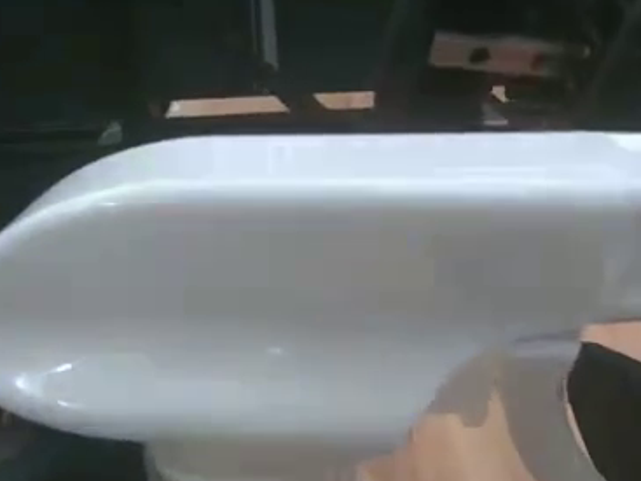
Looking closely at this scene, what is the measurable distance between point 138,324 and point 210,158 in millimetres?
20

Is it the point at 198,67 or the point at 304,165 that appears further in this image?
the point at 198,67

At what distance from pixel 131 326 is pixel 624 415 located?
76mm

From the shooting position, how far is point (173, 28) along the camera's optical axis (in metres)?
0.701

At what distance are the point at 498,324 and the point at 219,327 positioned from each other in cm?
3.2

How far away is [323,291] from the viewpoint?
0.062 m

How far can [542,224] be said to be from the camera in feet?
0.201

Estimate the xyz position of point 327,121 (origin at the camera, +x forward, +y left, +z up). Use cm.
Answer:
(71.4, -0.9, 14.6)

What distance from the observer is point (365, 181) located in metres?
0.060

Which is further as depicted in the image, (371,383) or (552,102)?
(552,102)

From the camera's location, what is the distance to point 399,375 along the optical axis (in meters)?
0.065

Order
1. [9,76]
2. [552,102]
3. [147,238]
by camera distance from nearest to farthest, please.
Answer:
[147,238] < [552,102] < [9,76]

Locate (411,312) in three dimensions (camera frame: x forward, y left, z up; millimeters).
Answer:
(63, -10, -8)

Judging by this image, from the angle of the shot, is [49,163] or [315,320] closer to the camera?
[315,320]

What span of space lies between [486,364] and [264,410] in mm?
27

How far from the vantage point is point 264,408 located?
6.2cm

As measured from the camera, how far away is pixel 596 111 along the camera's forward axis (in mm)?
170

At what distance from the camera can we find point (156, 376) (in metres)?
0.063

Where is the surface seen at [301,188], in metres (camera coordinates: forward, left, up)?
(0.059, 0.002, 0.005)

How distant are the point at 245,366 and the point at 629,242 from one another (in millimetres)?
46

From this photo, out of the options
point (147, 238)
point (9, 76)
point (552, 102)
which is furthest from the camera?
point (9, 76)

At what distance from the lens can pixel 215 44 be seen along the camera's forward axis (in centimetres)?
71.8
